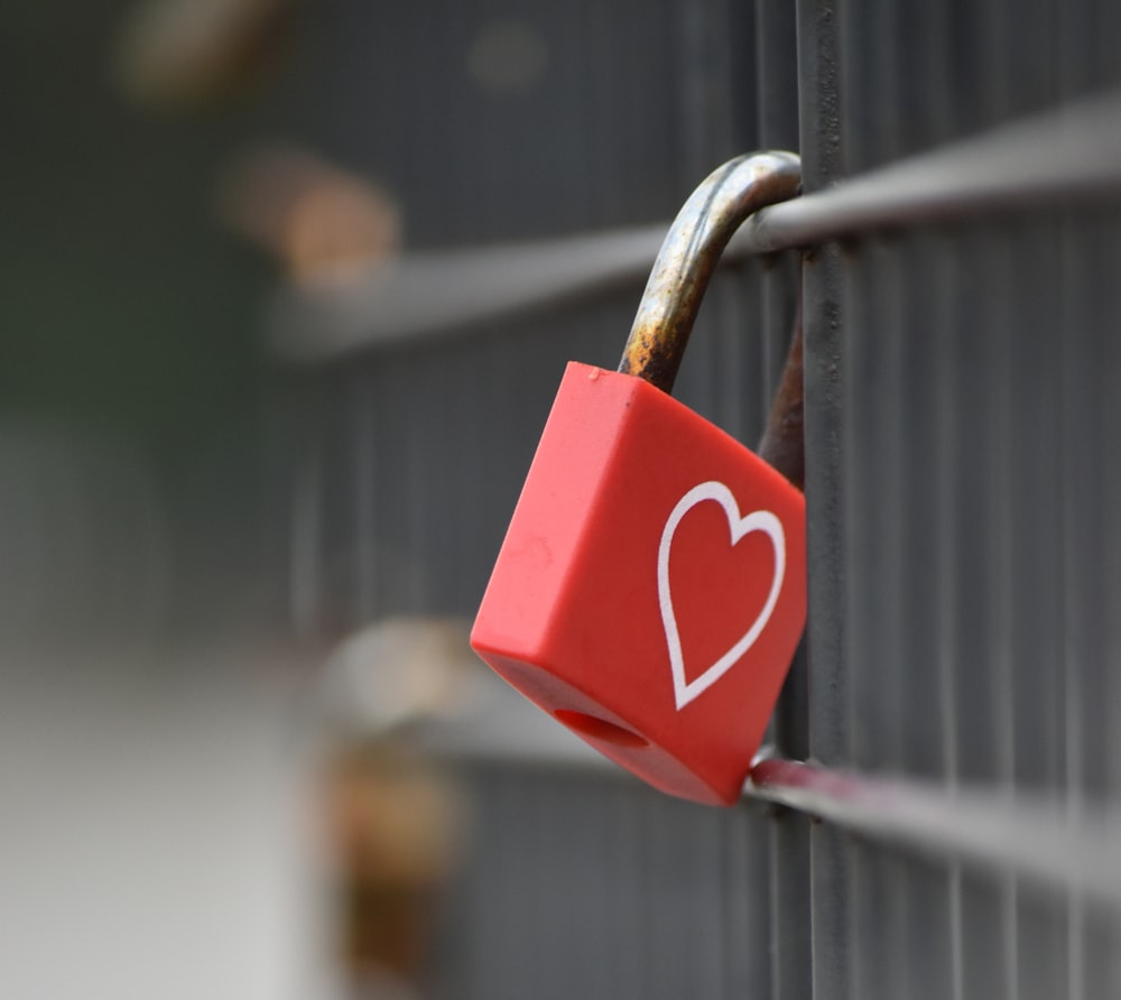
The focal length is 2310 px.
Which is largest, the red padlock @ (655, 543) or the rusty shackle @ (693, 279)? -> The red padlock
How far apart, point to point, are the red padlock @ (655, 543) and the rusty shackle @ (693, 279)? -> 29 mm
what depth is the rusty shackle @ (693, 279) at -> 248 mm
